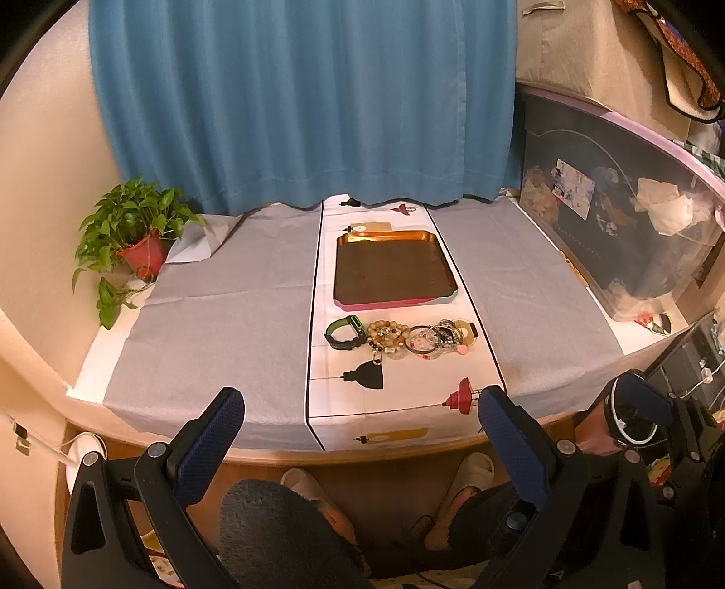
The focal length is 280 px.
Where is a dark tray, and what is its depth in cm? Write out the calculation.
Location: (394, 271)
Endpoints: (334, 272), (449, 266)
Apparent span = √((449 − 334)² + (272 − 266)²) = 115 px
True span ≈ 26.0 cm
Depth = focal length × true span / apparent span = 280 × 26.0 / 115 = 63.3 cm
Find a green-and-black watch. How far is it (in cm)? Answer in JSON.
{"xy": [345, 333], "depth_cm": 50.4}
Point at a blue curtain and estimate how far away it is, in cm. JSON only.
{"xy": [308, 99], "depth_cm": 59.3}
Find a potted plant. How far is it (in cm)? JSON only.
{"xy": [135, 236], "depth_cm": 57.0}
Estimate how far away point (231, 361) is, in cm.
47.5
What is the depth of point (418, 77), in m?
0.518
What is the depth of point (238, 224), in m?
0.829
